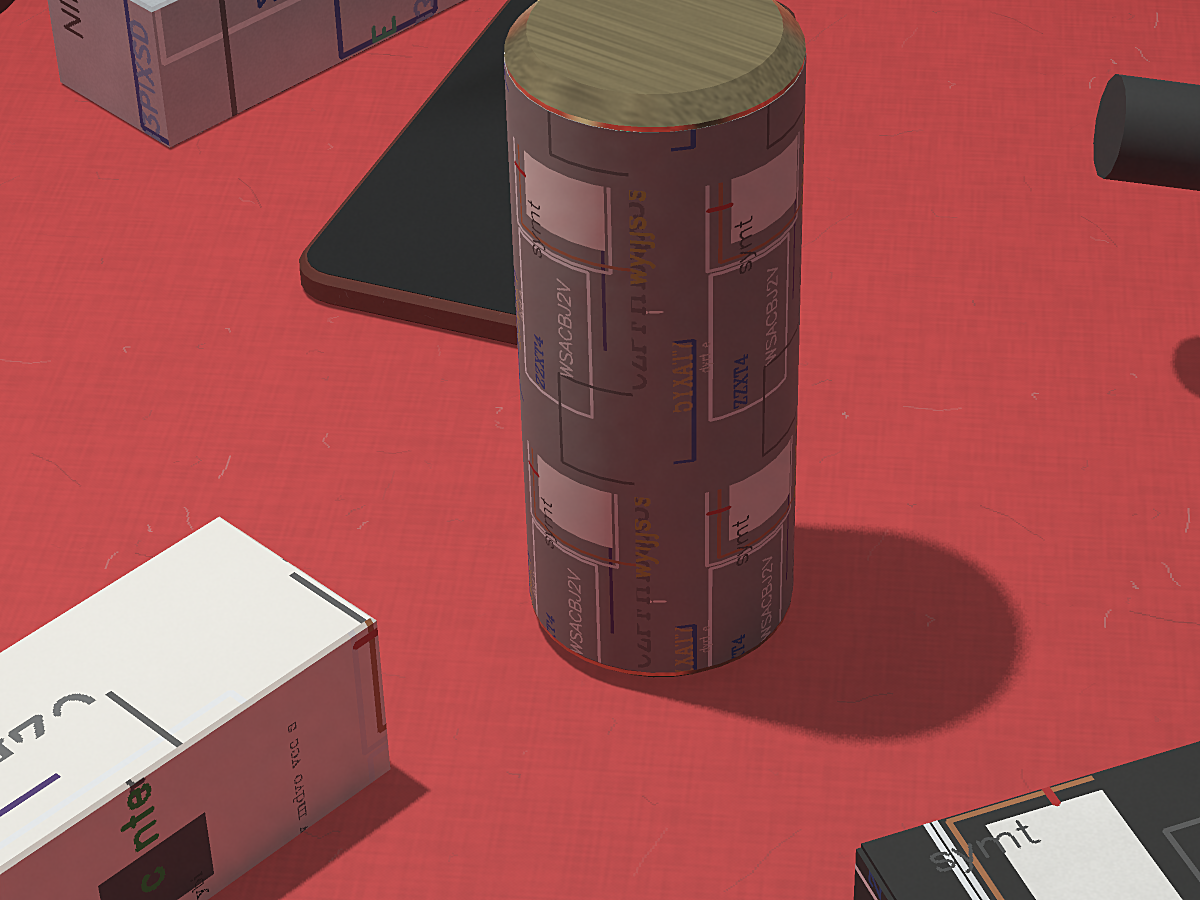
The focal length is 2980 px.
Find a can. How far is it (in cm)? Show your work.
Pixel: (658, 322)
Edges: (517, 338), (798, 338)
Apparent size = 798 - 517 = 281 px
Real size ~ 5.2 cm
Depth = focal length * real size / apparent size = 2980 * 5.2 / 281 = 55.1 cm
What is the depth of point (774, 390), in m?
0.550
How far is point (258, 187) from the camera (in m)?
0.726
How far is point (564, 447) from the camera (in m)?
0.554
